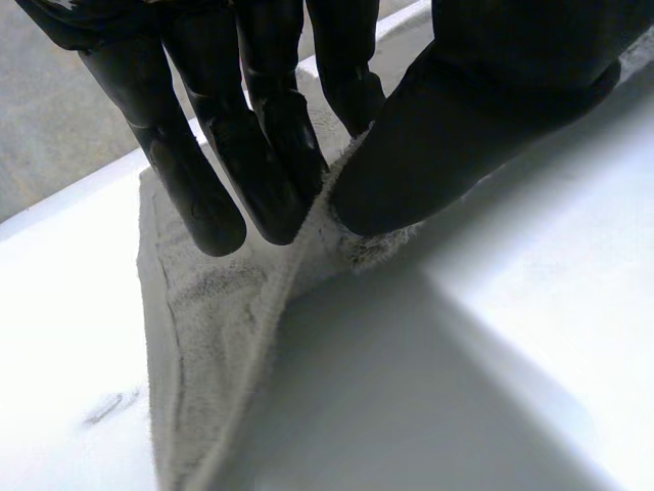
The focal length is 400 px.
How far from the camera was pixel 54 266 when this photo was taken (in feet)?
1.131

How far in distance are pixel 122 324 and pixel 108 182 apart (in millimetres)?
401

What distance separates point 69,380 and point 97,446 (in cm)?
6.0

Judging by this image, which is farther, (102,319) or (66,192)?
(66,192)

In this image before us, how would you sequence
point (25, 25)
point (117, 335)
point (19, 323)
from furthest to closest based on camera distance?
point (25, 25), point (19, 323), point (117, 335)

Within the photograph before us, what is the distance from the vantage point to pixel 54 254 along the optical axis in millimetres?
372

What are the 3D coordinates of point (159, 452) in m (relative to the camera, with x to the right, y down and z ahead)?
(-0.063, 0.077, 0.149)

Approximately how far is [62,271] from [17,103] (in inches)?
15.85

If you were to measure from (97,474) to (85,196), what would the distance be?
492 mm

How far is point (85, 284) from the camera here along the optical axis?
11.40 inches

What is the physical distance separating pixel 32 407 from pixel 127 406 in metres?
0.066

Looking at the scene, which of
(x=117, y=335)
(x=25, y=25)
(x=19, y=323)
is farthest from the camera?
(x=25, y=25)

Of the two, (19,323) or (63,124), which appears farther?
(63,124)

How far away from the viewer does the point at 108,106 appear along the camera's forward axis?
2.009 feet

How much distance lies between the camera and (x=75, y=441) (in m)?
0.166

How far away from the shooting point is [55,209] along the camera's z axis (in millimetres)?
550

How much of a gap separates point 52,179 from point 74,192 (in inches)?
3.09

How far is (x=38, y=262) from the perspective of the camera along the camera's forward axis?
0.372 metres

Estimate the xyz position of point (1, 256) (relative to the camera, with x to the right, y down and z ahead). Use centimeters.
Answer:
(-35.8, 0.8, 43.6)

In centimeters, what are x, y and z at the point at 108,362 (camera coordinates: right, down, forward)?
(-11.1, 5.7, 20.1)

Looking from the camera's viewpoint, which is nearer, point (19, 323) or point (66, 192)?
point (19, 323)

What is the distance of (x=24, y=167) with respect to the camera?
0.606 metres

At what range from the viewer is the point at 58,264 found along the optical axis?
34.6cm
